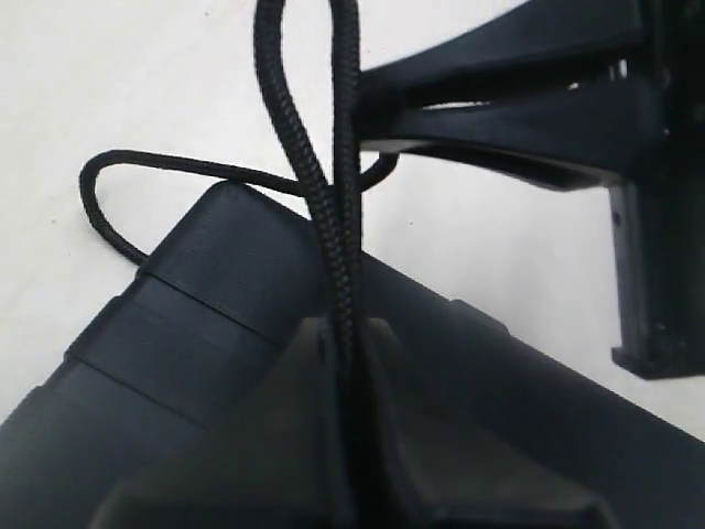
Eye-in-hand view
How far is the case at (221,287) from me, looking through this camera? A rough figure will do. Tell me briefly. Somewhere near 21 cm.
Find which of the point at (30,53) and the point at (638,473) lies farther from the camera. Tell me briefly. The point at (30,53).
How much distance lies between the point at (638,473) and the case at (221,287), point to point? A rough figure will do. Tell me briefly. Close to 18 cm.
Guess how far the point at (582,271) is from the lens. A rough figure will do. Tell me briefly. I'd say 35 cm.
